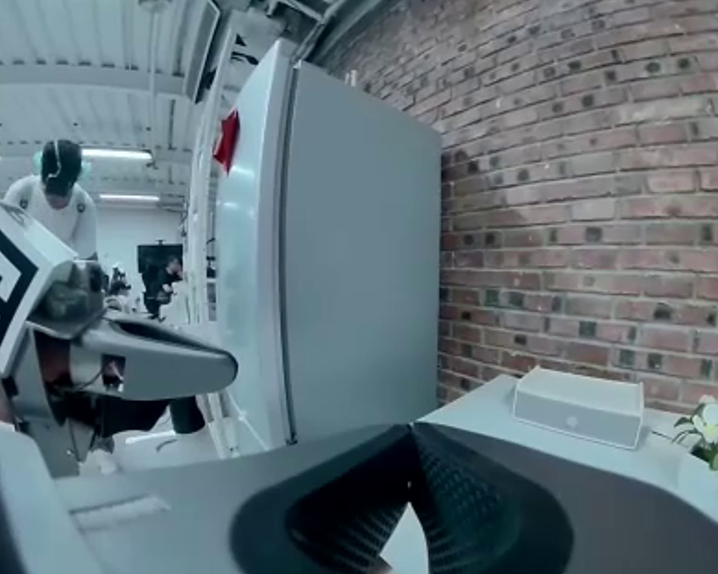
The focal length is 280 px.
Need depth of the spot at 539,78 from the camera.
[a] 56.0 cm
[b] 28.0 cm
[a]
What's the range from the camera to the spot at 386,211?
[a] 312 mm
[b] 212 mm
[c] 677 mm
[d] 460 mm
[c]
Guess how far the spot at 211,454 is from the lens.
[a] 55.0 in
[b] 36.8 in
[a]
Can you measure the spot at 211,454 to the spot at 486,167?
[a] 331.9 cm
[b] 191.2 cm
[b]
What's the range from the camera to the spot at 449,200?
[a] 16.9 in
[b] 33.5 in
[b]
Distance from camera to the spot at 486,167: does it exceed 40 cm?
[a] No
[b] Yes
[b]
